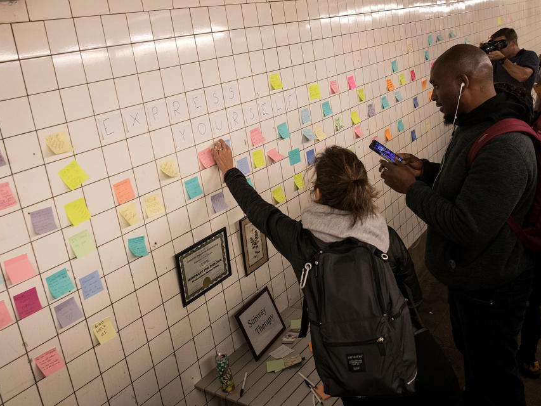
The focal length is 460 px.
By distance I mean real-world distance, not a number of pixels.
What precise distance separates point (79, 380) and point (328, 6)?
2.60m

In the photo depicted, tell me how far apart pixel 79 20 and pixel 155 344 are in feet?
4.56

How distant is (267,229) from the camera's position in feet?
6.60

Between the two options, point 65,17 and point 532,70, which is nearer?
point 65,17

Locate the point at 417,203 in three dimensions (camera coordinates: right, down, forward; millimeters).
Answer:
(659, 2, 2079)

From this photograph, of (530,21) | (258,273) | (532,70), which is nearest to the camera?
(258,273)

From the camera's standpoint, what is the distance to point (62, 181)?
1703 millimetres

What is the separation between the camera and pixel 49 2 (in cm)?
162

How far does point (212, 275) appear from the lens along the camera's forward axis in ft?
7.77

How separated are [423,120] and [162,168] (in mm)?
3149

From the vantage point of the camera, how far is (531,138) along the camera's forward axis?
77.3 inches

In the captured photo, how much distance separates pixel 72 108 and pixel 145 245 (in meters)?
0.64

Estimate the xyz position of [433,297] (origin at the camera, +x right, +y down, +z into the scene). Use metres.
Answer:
(1.43, 0.83, 4.06)

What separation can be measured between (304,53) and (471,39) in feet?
11.0

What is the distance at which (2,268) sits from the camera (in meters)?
1.56

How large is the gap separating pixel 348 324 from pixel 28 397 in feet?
3.90

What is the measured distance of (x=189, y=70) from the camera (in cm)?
214

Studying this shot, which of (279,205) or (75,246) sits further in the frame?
(279,205)

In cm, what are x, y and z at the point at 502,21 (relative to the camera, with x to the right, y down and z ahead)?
(309, -242, 618)

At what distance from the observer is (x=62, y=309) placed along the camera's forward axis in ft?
5.71

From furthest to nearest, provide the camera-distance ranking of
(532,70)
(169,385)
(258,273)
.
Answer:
1. (532,70)
2. (258,273)
3. (169,385)

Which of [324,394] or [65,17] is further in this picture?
[324,394]

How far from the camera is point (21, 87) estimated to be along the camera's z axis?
5.14ft
